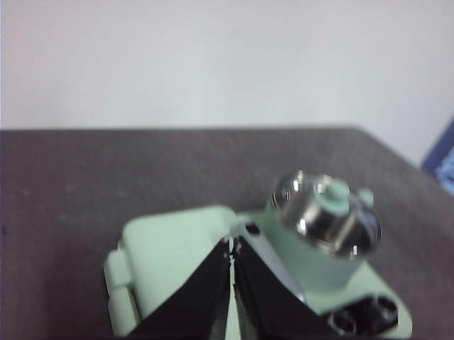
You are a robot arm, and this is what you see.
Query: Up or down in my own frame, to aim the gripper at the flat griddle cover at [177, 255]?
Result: To aim directly at the flat griddle cover at [177, 255], the end effector must shift, in its own frame, down.
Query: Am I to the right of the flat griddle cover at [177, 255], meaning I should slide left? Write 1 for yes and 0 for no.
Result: 1
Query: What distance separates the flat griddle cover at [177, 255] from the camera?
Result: The camera is 39.2 centimeters from the flat griddle cover at [177, 255].
